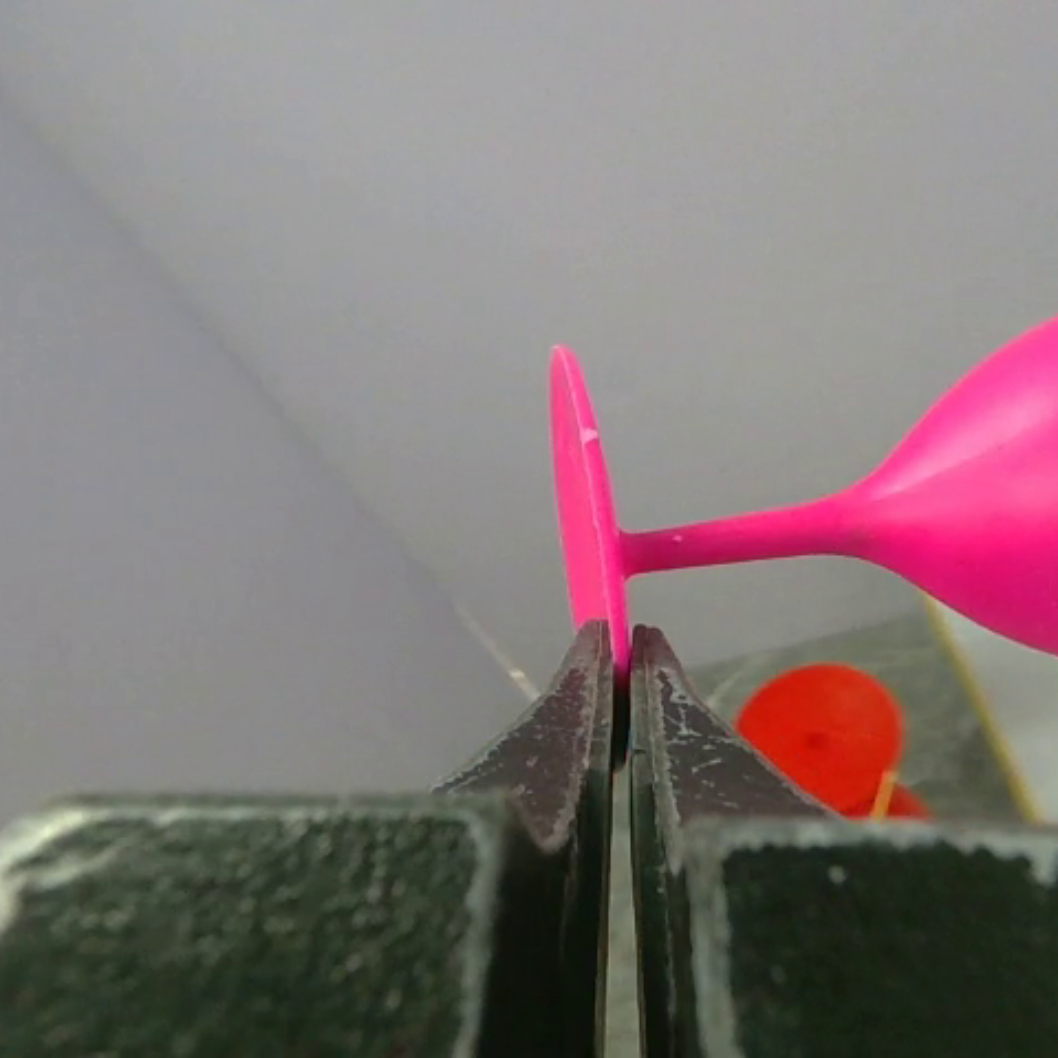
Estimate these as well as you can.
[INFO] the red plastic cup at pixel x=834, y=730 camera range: 38 cm
